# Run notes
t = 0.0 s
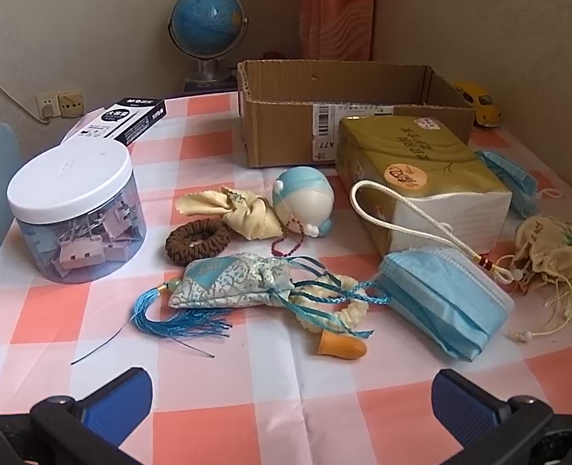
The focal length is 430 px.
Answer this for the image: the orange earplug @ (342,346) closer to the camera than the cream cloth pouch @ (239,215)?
yes
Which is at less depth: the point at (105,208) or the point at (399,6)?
the point at (105,208)
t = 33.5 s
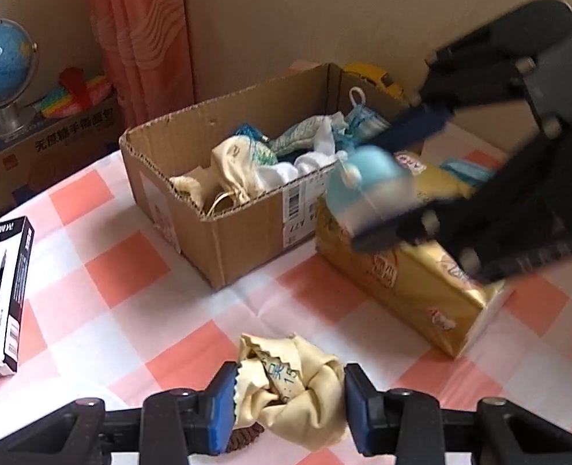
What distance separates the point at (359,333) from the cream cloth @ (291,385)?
14.8 cm
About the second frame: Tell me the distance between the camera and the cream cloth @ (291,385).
13.8 cm
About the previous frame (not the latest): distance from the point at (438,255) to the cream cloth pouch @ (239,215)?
14.3 cm
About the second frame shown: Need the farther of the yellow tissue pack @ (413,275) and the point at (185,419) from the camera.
the yellow tissue pack @ (413,275)
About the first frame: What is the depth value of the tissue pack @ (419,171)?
28.7 cm
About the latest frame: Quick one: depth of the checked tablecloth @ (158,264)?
32.4 cm
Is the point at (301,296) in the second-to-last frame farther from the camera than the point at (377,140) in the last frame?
yes
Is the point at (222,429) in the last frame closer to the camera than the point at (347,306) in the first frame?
yes
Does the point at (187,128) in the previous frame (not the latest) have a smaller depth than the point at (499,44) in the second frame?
no
